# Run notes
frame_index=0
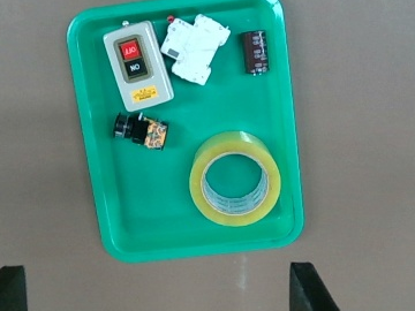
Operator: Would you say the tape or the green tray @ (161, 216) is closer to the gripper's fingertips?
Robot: the tape
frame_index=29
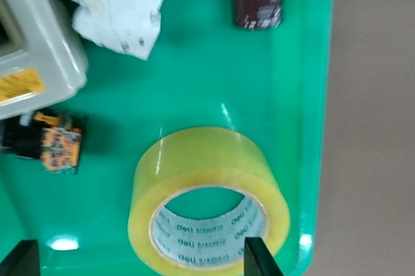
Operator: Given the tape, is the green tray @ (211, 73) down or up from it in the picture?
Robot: up
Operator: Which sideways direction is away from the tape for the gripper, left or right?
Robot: left
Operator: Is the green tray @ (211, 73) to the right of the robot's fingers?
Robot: yes
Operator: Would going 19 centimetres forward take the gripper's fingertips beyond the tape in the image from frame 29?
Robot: yes
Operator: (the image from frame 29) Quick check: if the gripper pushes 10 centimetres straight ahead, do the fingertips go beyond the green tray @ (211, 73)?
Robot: yes
